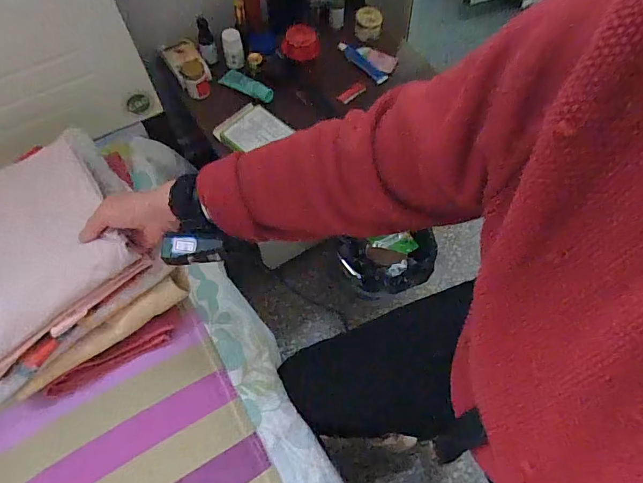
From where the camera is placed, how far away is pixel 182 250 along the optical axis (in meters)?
0.43

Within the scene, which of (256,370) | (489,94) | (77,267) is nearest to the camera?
(489,94)

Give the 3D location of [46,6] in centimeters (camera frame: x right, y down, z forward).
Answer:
(-40.6, -34.6, 60.6)

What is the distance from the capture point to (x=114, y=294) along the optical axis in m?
0.49

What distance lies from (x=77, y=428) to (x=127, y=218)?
0.26 m

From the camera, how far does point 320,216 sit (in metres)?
0.39

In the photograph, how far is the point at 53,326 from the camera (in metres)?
0.46

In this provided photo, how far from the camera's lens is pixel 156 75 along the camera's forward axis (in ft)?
2.67

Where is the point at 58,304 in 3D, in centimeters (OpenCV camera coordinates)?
(-29.2, 7.0, 45.6)

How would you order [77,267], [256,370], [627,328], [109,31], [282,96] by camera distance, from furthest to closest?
[282,96], [109,31], [256,370], [77,267], [627,328]

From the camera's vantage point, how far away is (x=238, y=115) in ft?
2.53

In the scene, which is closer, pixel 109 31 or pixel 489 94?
pixel 489 94

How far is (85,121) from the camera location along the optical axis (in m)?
0.71

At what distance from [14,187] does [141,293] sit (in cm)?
19.8

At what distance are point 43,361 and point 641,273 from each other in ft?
1.82

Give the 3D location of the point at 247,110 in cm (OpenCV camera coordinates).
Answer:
(-13.9, -24.8, 77.6)

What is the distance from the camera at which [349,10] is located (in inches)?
34.37

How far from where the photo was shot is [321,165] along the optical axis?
36.9 centimetres

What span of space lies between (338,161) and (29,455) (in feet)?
1.62

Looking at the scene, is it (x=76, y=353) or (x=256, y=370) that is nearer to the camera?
(x=76, y=353)

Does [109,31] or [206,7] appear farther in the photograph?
[206,7]

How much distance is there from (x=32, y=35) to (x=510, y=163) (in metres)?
0.71

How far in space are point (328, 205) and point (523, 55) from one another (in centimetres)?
20.5
